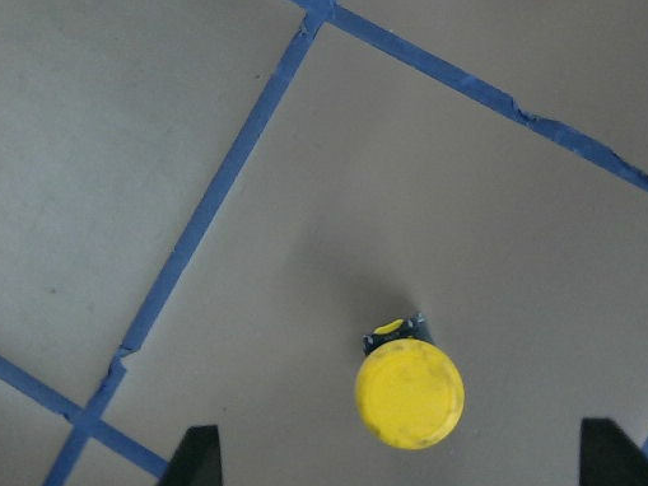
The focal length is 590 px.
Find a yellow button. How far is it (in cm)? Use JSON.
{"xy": [408, 382], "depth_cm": 21.8}
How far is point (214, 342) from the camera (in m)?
0.29
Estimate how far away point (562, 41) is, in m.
0.28
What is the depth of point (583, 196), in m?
0.28
